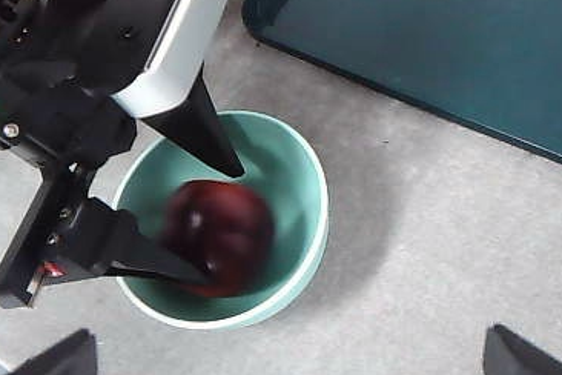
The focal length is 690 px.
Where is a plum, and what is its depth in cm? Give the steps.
Position in the image: (221, 234)
Edges: (208, 296), (223, 182)
Apparent size = √((223 − 208)² + (296 − 182)²) = 115 px
Physical size ≈ 5.9 cm
Depth = focal length × physical size / apparent size = 690 × 5.9 / 115 = 35.4 cm
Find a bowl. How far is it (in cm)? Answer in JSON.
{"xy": [303, 188], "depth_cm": 36.7}
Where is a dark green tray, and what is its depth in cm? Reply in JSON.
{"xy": [493, 3], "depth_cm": 42.1}
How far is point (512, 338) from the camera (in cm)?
11.4
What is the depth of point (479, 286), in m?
0.354
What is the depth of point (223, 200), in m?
0.352
